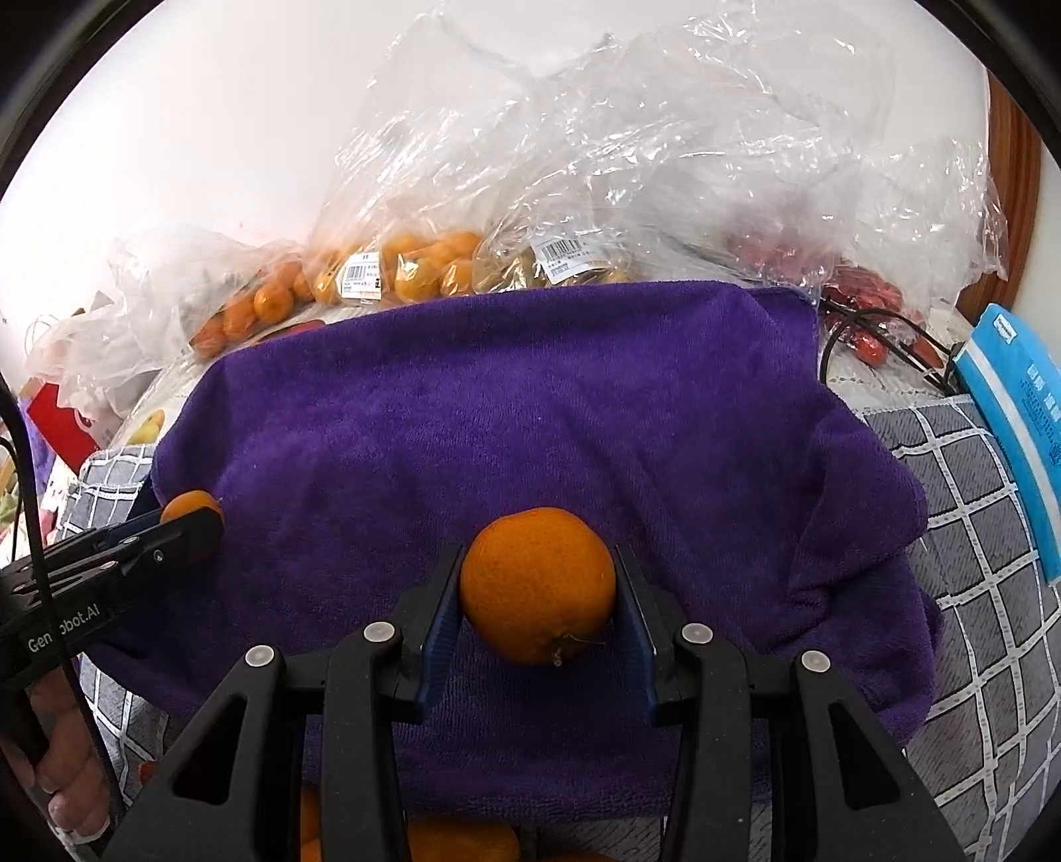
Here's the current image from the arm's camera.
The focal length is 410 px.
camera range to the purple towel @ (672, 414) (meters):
0.170
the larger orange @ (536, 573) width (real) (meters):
0.039
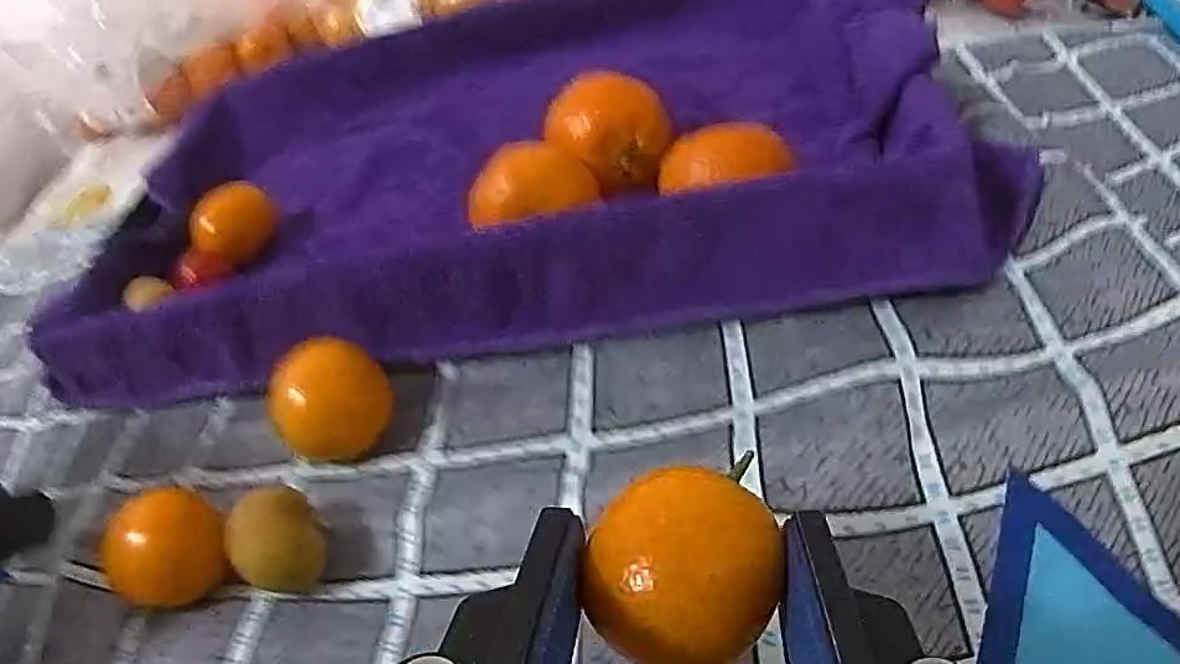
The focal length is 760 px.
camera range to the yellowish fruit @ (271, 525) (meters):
0.161
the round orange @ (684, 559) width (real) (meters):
0.029
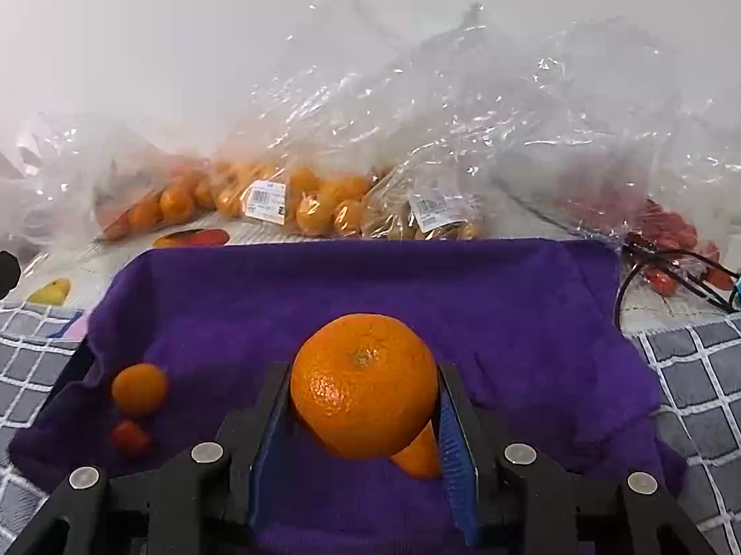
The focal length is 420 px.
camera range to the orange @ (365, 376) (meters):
0.097
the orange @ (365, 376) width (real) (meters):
0.036
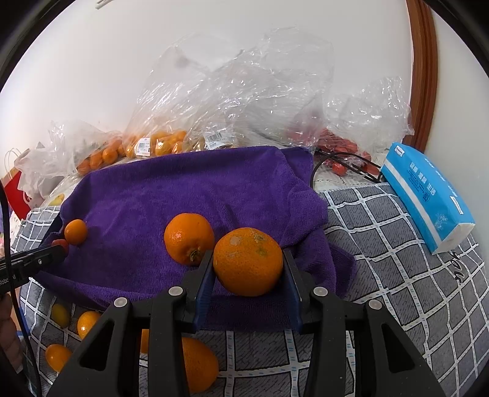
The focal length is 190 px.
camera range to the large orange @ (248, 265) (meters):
0.092
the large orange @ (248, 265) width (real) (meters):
0.038
